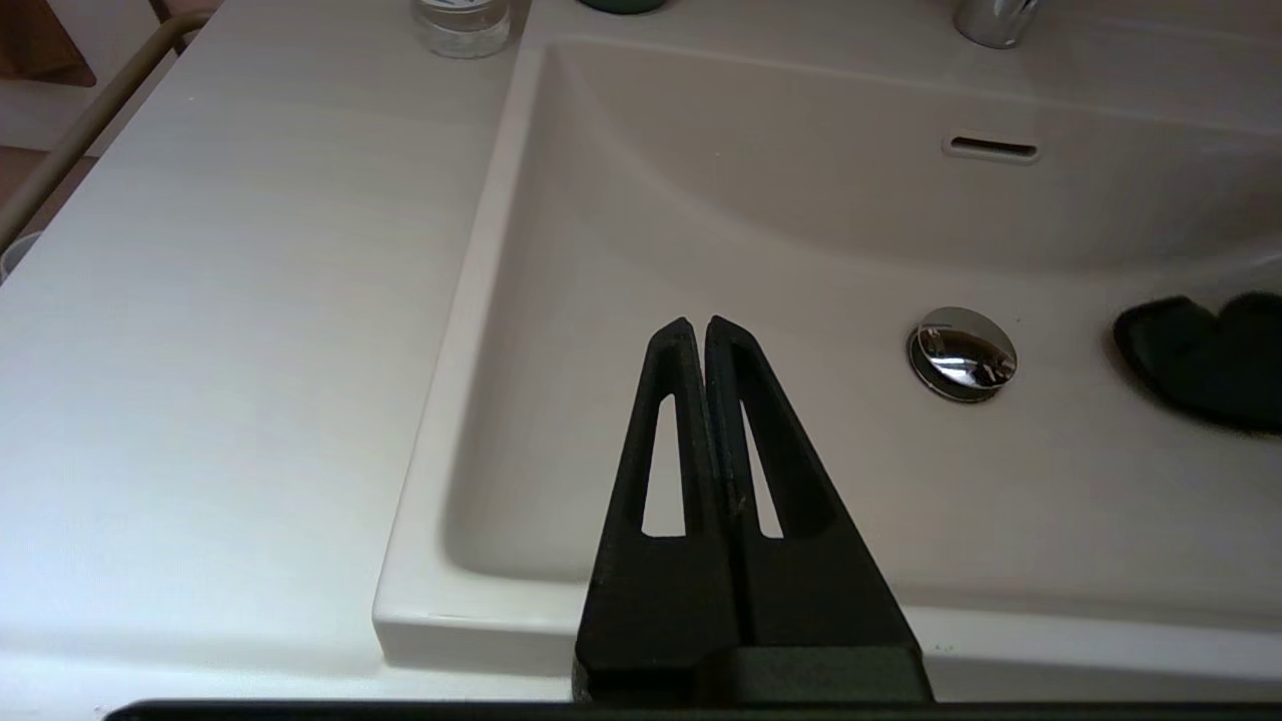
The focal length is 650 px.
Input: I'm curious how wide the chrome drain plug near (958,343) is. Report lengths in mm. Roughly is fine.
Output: To fit around the chrome drain plug near (958,343), the fingers should spread 66 mm.
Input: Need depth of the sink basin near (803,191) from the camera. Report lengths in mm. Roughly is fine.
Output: The range from the camera to the sink basin near (803,191) is 445 mm.
